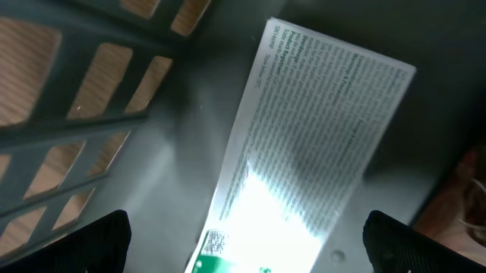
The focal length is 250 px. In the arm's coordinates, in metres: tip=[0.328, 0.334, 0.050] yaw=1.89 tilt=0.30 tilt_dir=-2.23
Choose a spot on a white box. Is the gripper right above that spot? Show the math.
White box: pixel (319, 136)
Where the gripper would land: (253, 192)
Gap right in the image ≈ 0.030 m
Gap up in the image ≈ 0.030 m
Image right, in the arm's axes = (cos(yaw), sin(yaw)) = (cos(1.89), sin(1.89)) = (-0.314, 0.949)
Image up, in the arm's axes = (-sin(yaw), cos(yaw)) = (-0.949, -0.314)
Move = gap right × image right + gap up × image up = 0.030 × (-0.314, 0.949) + 0.030 × (-0.949, -0.314) = (-0.038, 0.019) m
Target = tip + move = (0.328, 0.334) + (-0.038, 0.019) = (0.290, 0.353) m
Distance to move = √((-0.038)² + 0.019²) = 0.042 m
Lined up (within 0.02 m)? 0.042 ≥ 0.02, so no
